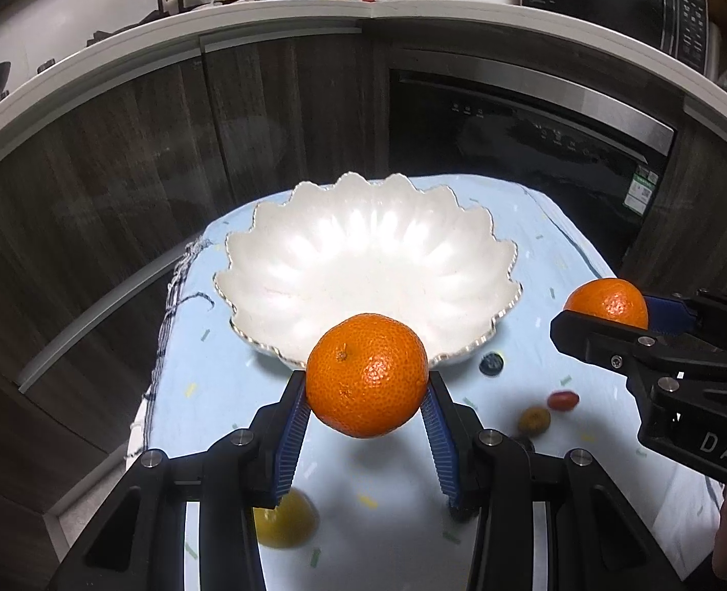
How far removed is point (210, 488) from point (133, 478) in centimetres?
2.4

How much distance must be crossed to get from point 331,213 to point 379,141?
452 millimetres

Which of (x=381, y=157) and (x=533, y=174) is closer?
(x=533, y=174)

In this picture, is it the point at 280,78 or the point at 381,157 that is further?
the point at 381,157

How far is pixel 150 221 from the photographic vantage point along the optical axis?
43.0 cm

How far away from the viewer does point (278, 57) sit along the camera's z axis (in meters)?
0.43

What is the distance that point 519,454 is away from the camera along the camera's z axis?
6.7 cm

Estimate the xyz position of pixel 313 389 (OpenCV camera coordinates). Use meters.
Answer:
(-0.017, 0.032, 0.104)

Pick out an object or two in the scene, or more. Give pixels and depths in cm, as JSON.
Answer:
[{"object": "dishwasher", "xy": [523, 150], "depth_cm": 49.8}, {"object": "white scalloped bowl", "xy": [369, 278], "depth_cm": 34.4}, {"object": "orange mandarin", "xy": [368, 375], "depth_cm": 9.8}]

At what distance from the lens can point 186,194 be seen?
459mm

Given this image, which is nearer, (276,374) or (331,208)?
(276,374)

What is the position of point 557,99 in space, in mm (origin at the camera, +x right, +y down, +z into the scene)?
(329, -335, 381)

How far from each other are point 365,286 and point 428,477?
0.20m

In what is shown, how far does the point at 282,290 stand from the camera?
32.7 centimetres

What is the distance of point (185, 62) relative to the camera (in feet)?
1.06

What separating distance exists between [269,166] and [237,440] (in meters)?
0.59

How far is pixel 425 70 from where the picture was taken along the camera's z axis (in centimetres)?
52.2

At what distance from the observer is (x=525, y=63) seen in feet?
1.25
